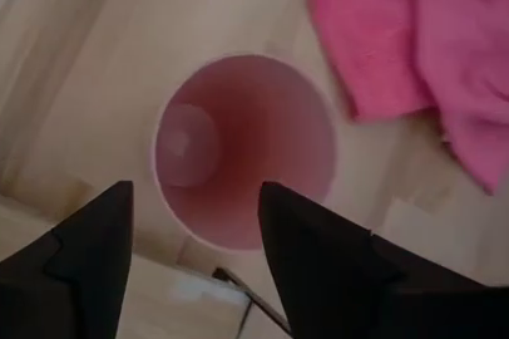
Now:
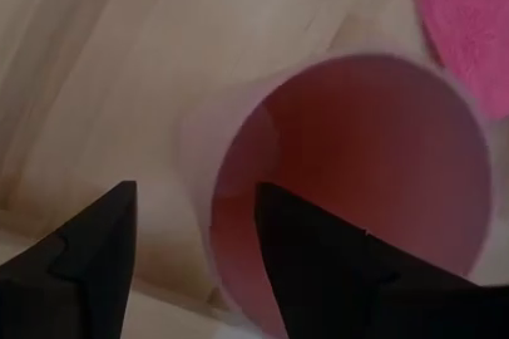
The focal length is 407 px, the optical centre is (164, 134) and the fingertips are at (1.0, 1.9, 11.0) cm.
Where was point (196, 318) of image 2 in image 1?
[159, 268]
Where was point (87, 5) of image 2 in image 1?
[72, 39]
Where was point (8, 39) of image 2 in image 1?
[12, 66]
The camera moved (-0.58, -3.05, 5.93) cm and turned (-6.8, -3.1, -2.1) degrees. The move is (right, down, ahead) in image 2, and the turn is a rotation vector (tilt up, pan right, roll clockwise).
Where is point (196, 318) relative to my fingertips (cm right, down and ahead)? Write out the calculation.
In image 1: (159, 268)
Lens distortion: small
Without the rotation = (159, 268) rotated by (6.8, 3.1, 2.1) degrees = (177, 216)
Parallax in y = 216 - 318 = -102 px
Pixels from centre = 216 - 134 = 82 px
Depth = (focal length · move down - pixels from centre · move ahead) / parallax = (407 · (-3.05) - 82 · 5.93) / (-102) = (-1241.35 - 486.26) / (-102) = -1727.61 / (-102) = 16.9 cm
Right of the camera = (x - centre x) · depth / focal length = (196 - 164) · 16.9 / 407 = 1.3 cm
Down from the camera = (y - centre y) · depth / focal length = (318 - 134) · 16.9 / 407 = 7.6 cm
Offset = (right, down, depth) - fingertips = (1.3, 7.6, 16.9) - (1.0, 1.9, 11.0) = (0.3, 5.7, 5.9) cm
Would the fingertips close on that exact spot? no
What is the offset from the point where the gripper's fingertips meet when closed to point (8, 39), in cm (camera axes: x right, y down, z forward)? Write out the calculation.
In image 1: (12, 66)
Lens distortion: small
Without the rotation = (12, 66) rotated by (6.8, 3.1, 2.1) degrees = (36, 12)
Parallax in x = 36 - 8 = 28 px
Pixels from centre = 36 - 164 = -128 px
Depth = (focal length · move right - pixels from centre · move ahead) / parallax = (407 · (-0.58) - (-128) · 5.93) / 28 = (-236.06 - (-759.04)) / 28 = 522.98 / 28 = 18.7 cm
Right of the camera = (x - centre x) · depth / focal length = (8 - 164) · 18.7 / 407 = -7.2 cm
Down from the camera = (y - centre y) · depth / focal length = (39 - 134) · 18.7 / 407 = -4.4 cm
Offset = (right, down, depth) - fingertips = (-7.2, -4.4, 18.7) - (1.0, 1.9, 11.0) = (-8.2, -6.3, 7.7) cm
Would the fingertips close on that exact spot? no
